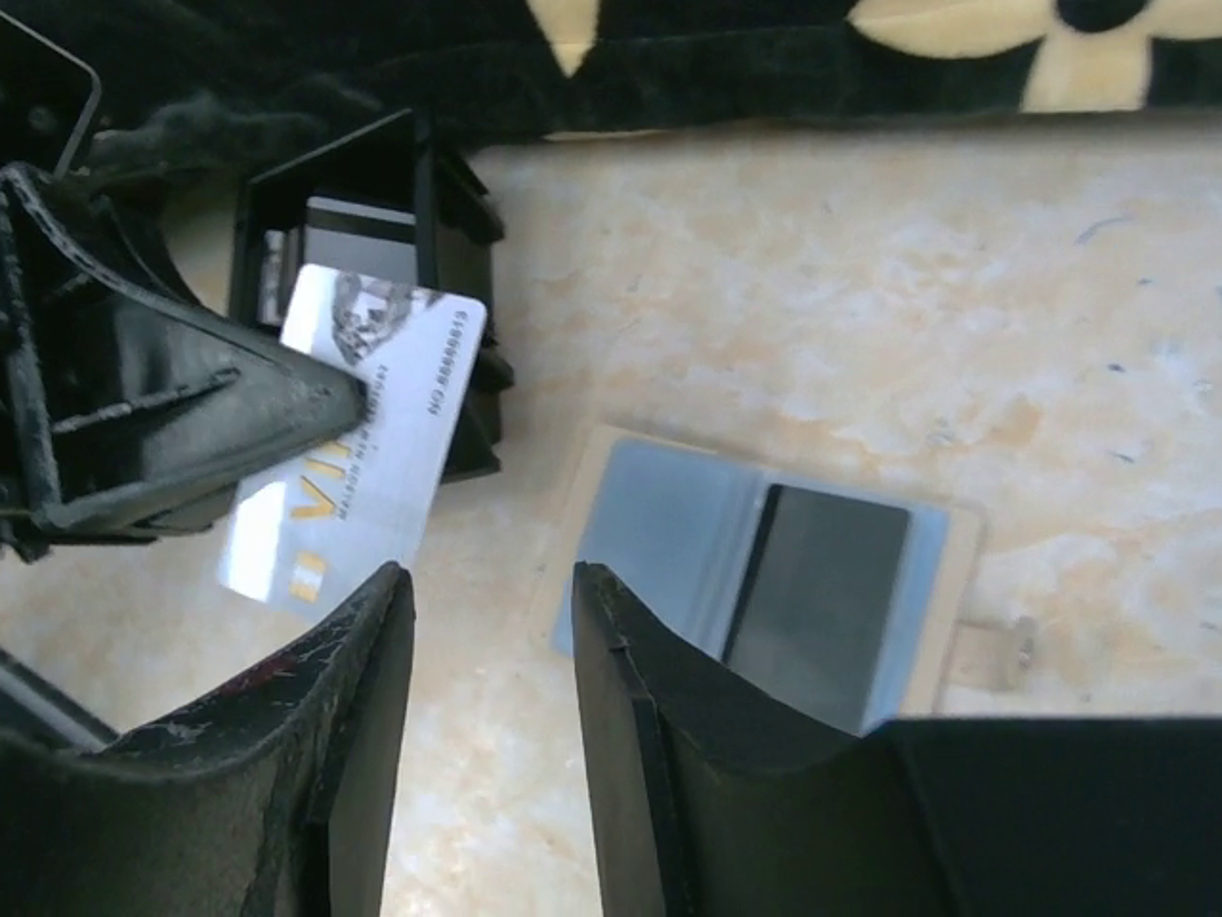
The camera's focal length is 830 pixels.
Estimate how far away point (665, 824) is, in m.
0.067
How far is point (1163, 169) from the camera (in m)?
0.310
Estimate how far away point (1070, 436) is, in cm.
29.6
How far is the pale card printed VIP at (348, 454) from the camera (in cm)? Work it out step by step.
Physical span ~ 8.3 cm
Edge pixels: (305, 616), (395, 284)
Span in pixels = sqrt((395 - 305)**2 + (616 - 284)**2) = 344 px
Depth = focal length * physical span / span in pixels = 830 * 8.3 / 344 = 20.0 cm
